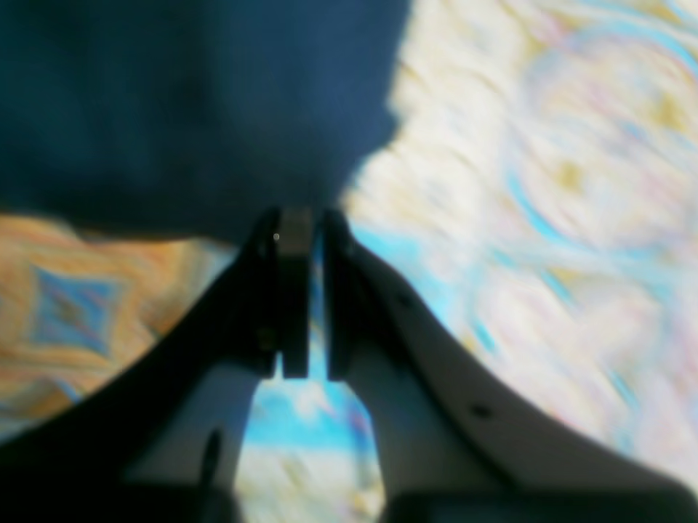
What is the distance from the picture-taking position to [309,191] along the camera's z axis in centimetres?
14.3

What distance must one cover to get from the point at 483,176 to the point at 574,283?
0.06 m

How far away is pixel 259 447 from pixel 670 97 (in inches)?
8.13

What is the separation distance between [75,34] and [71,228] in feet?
0.22

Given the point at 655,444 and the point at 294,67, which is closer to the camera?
the point at 294,67

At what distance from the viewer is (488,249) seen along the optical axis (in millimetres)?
157

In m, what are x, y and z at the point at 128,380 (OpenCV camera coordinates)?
(-0.034, 0.019, 0.058)

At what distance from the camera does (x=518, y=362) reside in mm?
163

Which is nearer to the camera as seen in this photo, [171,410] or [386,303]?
[171,410]

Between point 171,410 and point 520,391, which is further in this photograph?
point 520,391

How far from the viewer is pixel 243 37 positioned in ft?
0.44

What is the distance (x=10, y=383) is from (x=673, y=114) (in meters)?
0.27

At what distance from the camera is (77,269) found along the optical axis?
132mm

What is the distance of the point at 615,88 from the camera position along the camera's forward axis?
0.16m

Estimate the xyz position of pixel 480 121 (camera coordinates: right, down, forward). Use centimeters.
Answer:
(4.7, -5.1, 15.2)

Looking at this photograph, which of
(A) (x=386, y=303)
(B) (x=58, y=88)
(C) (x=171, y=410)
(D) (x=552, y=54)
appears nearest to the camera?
(C) (x=171, y=410)

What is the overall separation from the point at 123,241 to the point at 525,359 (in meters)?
0.16

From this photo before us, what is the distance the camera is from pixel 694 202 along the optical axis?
0.17 meters

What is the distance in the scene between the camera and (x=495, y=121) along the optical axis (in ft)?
0.50

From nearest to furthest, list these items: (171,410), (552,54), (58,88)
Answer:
(171,410) → (58,88) → (552,54)

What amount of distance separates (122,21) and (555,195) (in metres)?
0.17

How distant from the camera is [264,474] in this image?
0.15 m

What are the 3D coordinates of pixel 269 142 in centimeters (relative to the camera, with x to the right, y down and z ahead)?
(-2.9, -4.2, 13.9)
